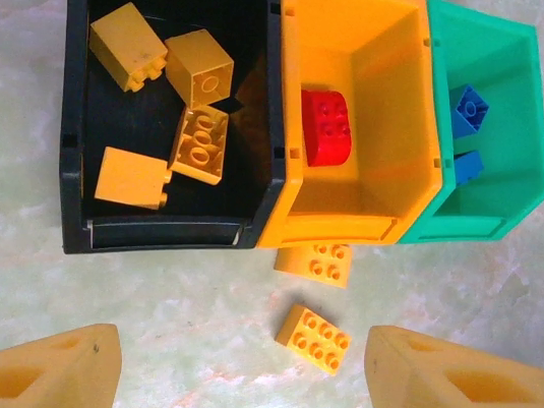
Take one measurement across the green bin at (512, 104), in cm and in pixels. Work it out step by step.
Actual span ≈ 18.3 cm
Opposite edges: (472, 240), (500, 18)
Span in pixels = √((500 - 472)² + (240 - 18)²) = 224 px
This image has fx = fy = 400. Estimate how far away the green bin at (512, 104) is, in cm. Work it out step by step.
Depth = focal length · actual span / span in pixels = 400 · 18.3 / 224 = 32.7 cm
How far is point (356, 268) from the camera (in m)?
0.337
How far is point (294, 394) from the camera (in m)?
0.305
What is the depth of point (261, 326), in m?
0.301
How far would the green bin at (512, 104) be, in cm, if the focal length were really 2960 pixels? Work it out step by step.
Depth = focal length · actual span / span in pixels = 2960 · 18.3 / 224 = 241.8 cm
